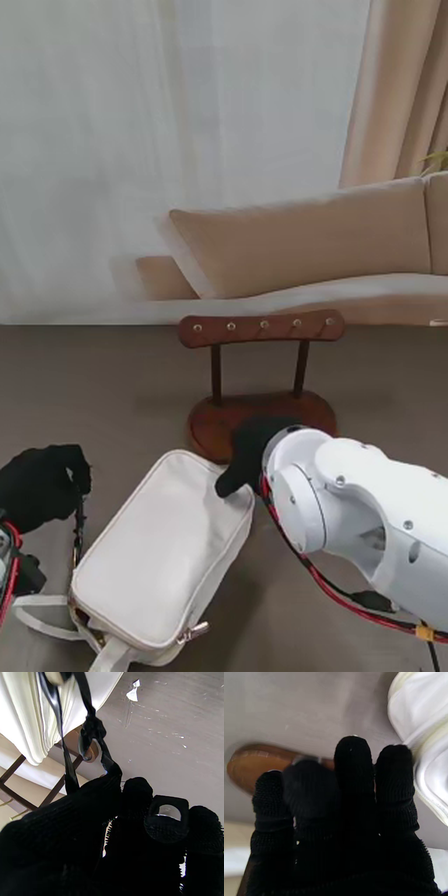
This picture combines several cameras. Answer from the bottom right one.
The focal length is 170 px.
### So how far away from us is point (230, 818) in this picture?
38.8 centimetres

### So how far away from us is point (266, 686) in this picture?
14.2 centimetres

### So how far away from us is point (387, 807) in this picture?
8.0 centimetres

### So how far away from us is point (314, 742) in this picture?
19.1 centimetres

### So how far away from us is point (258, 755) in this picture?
20.2 centimetres

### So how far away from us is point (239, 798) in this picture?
31.1 centimetres

